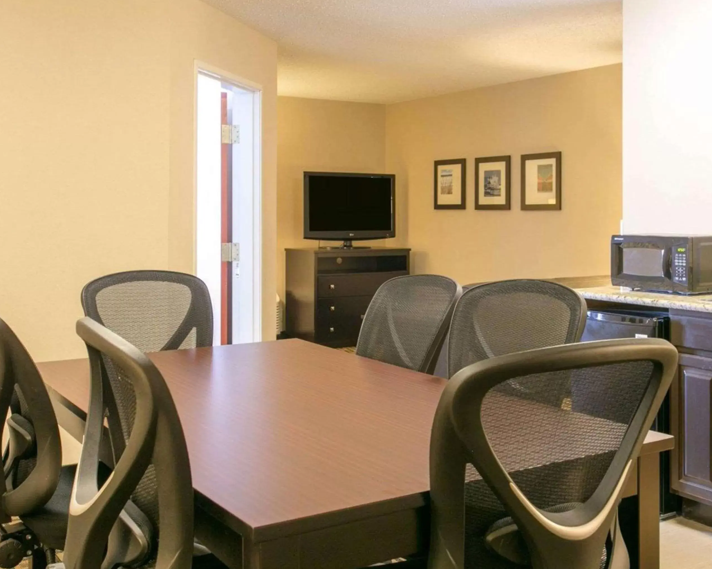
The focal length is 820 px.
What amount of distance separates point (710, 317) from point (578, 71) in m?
3.59

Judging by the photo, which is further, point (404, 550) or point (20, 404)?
point (20, 404)

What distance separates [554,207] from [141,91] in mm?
3561

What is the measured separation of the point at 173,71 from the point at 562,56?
288 centimetres

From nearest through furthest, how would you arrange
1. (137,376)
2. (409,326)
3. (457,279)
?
(137,376)
(409,326)
(457,279)

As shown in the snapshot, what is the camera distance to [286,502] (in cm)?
130

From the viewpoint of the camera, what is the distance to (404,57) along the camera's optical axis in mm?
5749

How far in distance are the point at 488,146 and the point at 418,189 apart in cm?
102

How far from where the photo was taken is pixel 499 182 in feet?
22.6

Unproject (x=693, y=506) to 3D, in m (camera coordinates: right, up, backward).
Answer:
(1.34, -0.88, -3.27)

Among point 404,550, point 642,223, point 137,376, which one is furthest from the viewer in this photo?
point 642,223

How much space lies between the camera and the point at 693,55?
3.84m

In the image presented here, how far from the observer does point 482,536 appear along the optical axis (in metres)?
1.29

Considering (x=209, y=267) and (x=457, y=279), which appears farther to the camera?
(x=457, y=279)

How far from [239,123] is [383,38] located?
1.05m

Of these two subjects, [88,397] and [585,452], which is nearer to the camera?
[585,452]

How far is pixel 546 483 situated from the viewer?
49.9 inches

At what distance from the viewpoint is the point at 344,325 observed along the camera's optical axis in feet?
24.1

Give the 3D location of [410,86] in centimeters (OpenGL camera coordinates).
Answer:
(46, 167, -698)

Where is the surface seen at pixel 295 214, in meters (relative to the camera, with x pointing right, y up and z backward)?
(-0.56, 0.65, -7.66)

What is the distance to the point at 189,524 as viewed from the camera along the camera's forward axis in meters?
1.21

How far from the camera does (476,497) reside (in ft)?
4.15

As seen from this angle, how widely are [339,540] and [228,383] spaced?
1.06 meters
